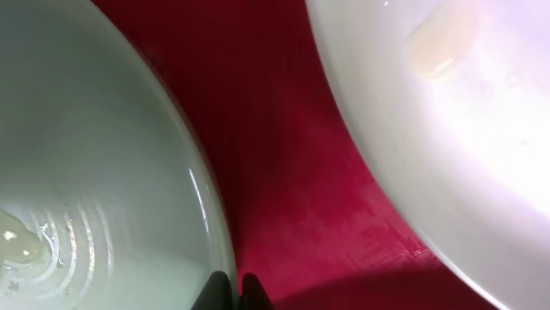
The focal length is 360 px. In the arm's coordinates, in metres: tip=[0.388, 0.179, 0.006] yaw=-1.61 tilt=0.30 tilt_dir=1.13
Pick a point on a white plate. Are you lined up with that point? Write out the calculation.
White plate: at (470, 138)
Spot straight below the gripper: (244, 264)
Gap right in the picture ≈ 0.048 m
Gap up in the picture ≈ 0.045 m
Picture right, in the arm's axes = (cos(yaw), sin(yaw)) = (cos(-1.61), sin(-1.61)) = (-0.039, -0.999)
Picture up, in the arm's axes = (-sin(yaw), cos(yaw)) = (0.999, -0.039)
Move = gap right × picture right + gap up × picture up = 0.048 × (-0.039, -0.999) + 0.045 × (0.999, -0.039) = (0.043, -0.050) m
Target = tip + move = (0.388, 0.179) + (0.043, -0.050) = (0.431, 0.129) m
Distance to move = √(0.043² + (-0.050)²) = 0.066 m
Lined up (within 0.02 m)? 0.066 ≥ 0.02, so no
